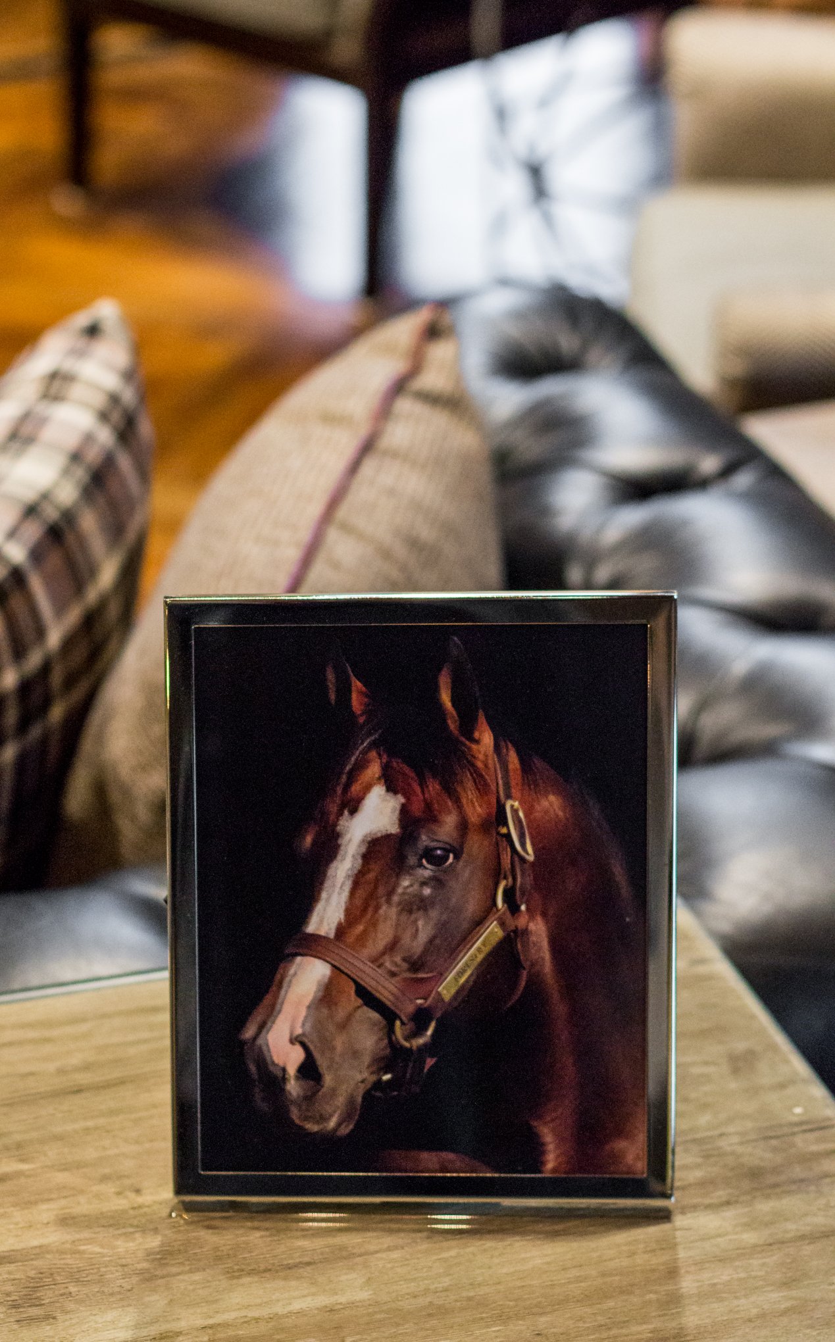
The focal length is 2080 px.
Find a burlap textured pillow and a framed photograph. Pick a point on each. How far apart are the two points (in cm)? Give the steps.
Burlap textured pillow: at (297, 530), depth ≈ 135.1 cm
Framed photograph: at (424, 898), depth ≈ 99.6 cm
Gap across the image ≈ 21.6 cm
Depth gap = 135.1 - 99.6 = 35.5 cm
Distance = √(gap across the image² + depth gap²) = √(21.6² + 35.5²) = 41.6 cm
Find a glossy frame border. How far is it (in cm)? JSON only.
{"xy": [187, 909], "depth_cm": 100.6}
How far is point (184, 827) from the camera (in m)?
1.002
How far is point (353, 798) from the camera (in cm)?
99.7
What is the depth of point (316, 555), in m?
1.334
